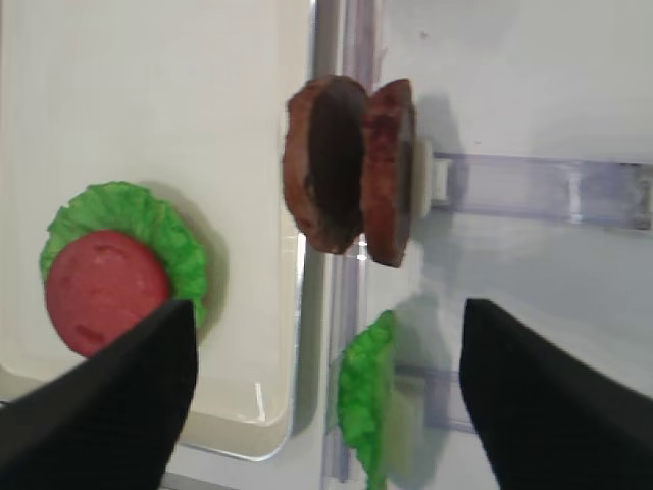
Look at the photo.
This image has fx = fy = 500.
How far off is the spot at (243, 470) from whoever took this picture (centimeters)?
Roughly 33.2cm.

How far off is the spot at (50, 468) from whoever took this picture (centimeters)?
Roughly 6.1cm.

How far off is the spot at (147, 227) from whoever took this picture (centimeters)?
Roughly 31.1cm.

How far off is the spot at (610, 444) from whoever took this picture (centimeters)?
Roughly 6.3cm.

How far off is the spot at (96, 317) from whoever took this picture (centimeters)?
Roughly 31.4cm.

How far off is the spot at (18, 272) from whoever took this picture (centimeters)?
Roughly 36.8cm.

